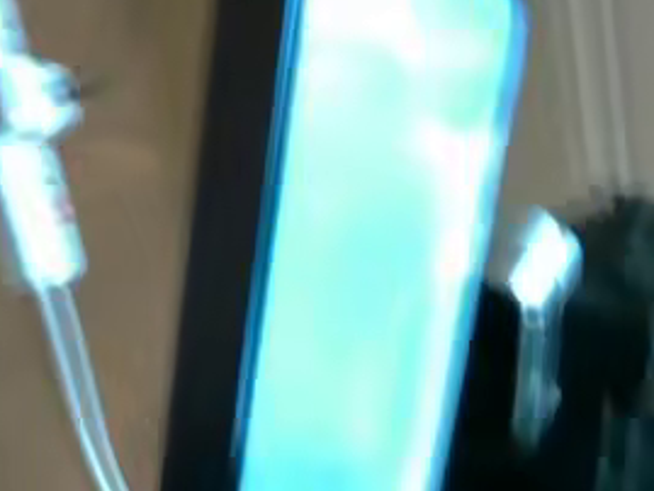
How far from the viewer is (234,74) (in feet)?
0.200

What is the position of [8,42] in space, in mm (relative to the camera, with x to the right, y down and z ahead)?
(-218, -141, 524)

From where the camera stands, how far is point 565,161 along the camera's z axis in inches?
34.05

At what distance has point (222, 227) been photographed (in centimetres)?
6.2

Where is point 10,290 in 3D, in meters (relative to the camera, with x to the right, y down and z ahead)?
(-0.215, 0.029, 0.510)

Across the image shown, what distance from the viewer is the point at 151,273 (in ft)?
2.521

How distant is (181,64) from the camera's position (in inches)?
34.94

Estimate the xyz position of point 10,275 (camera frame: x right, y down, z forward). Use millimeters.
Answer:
(-216, 20, 514)

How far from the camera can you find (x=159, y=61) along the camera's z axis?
887mm

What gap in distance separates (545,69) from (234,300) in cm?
83.4

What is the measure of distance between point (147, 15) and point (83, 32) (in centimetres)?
18.3

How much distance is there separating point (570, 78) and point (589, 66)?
0.064 ft

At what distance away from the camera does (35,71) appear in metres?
0.494

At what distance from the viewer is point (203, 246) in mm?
62

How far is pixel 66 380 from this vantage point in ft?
1.849
